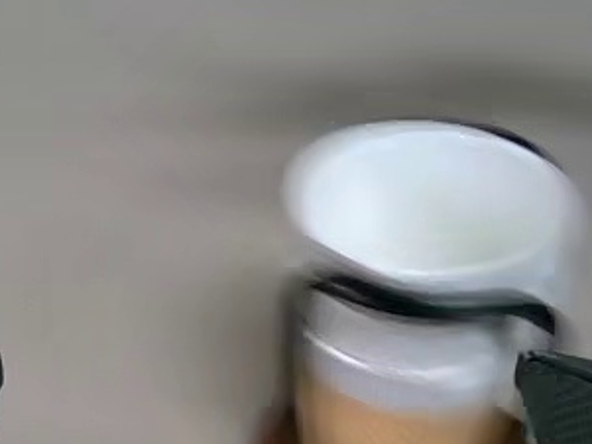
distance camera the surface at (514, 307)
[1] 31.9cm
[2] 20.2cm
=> [2] 20.2cm
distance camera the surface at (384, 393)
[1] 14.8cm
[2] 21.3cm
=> [2] 21.3cm
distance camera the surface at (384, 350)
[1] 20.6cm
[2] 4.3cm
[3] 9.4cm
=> [1] 20.6cm
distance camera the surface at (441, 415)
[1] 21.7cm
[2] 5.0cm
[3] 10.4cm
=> [1] 21.7cm
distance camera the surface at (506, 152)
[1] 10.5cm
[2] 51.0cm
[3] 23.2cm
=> [3] 23.2cm
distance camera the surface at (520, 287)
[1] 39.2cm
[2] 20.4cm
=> [2] 20.4cm
